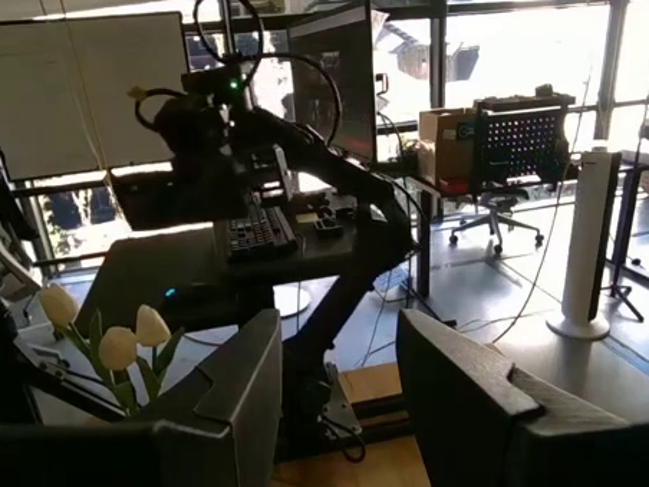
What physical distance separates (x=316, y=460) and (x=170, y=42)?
283.3 centimetres

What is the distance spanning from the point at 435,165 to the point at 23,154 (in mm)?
2426

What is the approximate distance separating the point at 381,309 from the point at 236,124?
246.1 centimetres

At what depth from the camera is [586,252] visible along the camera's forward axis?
2.369 meters

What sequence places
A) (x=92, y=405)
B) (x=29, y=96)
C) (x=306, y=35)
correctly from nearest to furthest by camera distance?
(x=92, y=405), (x=306, y=35), (x=29, y=96)

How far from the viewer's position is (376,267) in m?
0.703

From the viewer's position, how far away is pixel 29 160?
9.094ft

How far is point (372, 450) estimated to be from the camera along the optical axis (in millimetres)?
688

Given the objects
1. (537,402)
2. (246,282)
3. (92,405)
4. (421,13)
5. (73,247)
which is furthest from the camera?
(421,13)

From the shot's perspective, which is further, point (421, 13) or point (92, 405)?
point (421, 13)

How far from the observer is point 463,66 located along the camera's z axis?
371.2 centimetres

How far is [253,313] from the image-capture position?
1.033 m

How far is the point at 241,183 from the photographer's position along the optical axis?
431 millimetres

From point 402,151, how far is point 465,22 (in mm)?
1566

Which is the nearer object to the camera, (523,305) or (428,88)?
(523,305)

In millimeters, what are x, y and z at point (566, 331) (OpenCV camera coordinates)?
(1251, 455, 2453)

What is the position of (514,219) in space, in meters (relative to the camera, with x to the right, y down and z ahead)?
(1.456, -0.186, 3.635)

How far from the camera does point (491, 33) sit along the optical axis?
3.694 m

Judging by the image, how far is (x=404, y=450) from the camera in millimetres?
685

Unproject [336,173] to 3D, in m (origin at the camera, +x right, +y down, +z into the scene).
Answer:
(0.015, -0.092, 0.614)

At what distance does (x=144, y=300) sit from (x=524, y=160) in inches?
78.19

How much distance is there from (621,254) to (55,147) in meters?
3.604

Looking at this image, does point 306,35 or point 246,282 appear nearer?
point 246,282
